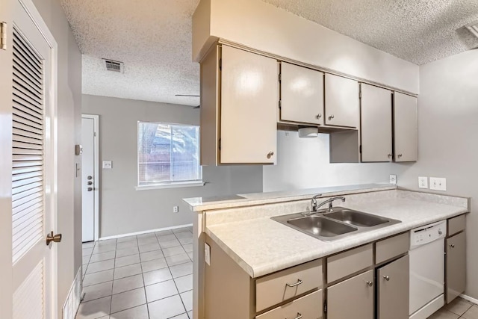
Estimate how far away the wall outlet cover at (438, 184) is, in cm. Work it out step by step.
Opposite edges: (429, 184), (446, 184)
Physical size ≈ 18.0 cm
Size in pixels = 446 - 429 = 17 px
Focal length ≈ 220 px
Distance = focal length * physical size / size in pixels = 220 * 18.0 / 17 = 232.9 cm
